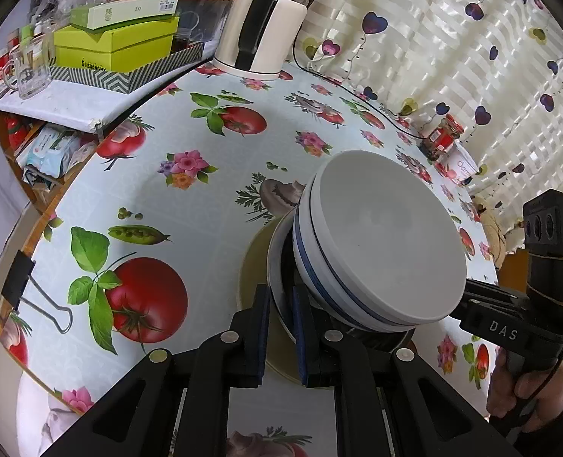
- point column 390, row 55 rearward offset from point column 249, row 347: 13.3 inches.
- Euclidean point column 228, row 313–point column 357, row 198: 4.8 inches.
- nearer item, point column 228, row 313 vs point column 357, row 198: Point column 357, row 198.
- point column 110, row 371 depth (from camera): 4.2 inches.
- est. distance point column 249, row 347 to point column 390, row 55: 25.5 inches.
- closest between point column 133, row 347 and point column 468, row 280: Point column 133, row 347.
